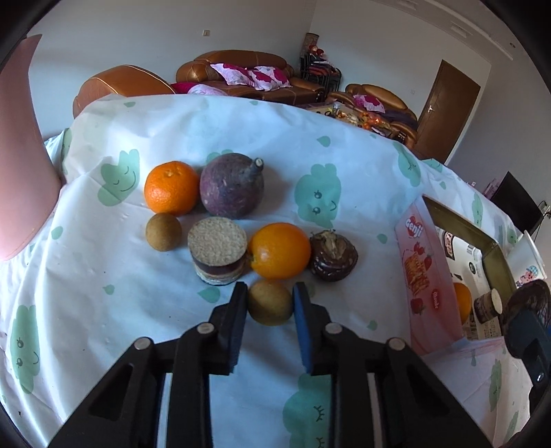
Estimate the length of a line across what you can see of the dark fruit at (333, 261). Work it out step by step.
Physical span ≈ 3.3 cm
Edges: (333, 281), (334, 232)
Apparent span = √((334 - 333)² + (281 - 232)²) = 49 px
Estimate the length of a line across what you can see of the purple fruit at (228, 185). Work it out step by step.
Physical span ≈ 4.6 cm
Edges: (199, 185), (263, 185)
Apparent span = 263 - 199 = 64 px
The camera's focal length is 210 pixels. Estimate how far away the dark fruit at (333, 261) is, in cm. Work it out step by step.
Distance = focal length · physical span / apparent span = 210 · 3.3 / 49 = 14.1 cm
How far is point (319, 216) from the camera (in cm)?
18.7
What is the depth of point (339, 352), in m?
0.064
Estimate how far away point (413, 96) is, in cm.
259.4
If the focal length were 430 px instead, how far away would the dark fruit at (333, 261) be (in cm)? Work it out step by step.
Distance = focal length · physical span / apparent span = 430 · 3.3 / 49 = 29.0 cm
